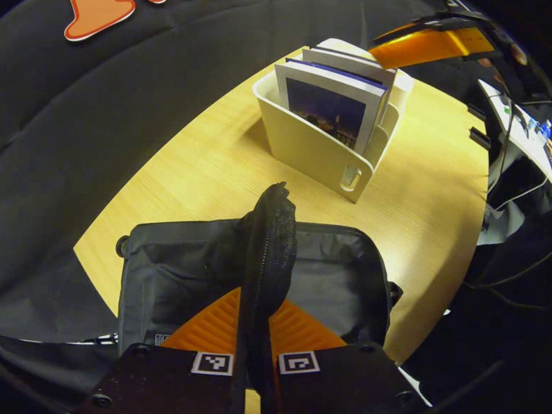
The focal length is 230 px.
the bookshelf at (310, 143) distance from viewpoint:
36 cm.
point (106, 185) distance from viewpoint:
43 cm.
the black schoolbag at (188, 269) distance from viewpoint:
31 cm.
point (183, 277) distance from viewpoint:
30 cm.
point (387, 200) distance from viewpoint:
42 cm.
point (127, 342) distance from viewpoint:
23 cm.
